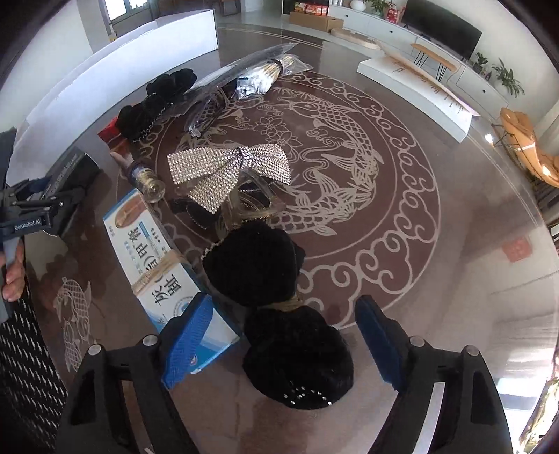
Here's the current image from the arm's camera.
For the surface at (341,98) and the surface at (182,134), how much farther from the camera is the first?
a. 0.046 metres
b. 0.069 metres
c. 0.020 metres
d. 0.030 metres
d
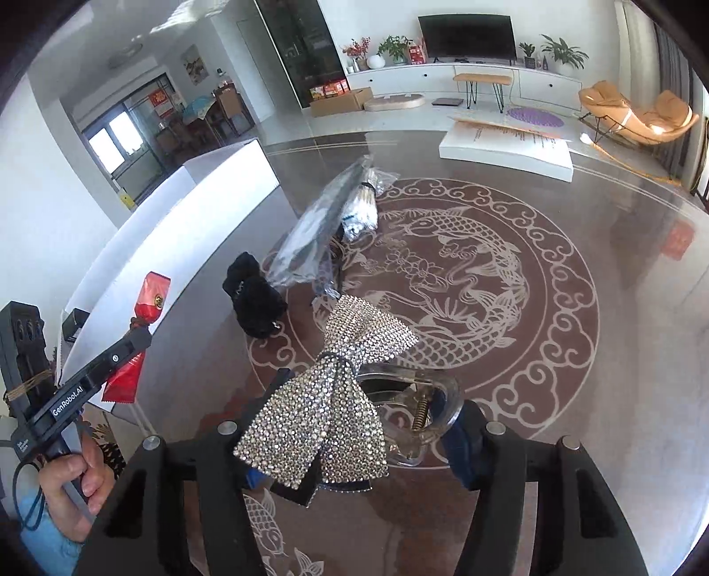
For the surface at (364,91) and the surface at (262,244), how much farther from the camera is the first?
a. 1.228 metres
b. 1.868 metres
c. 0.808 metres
b
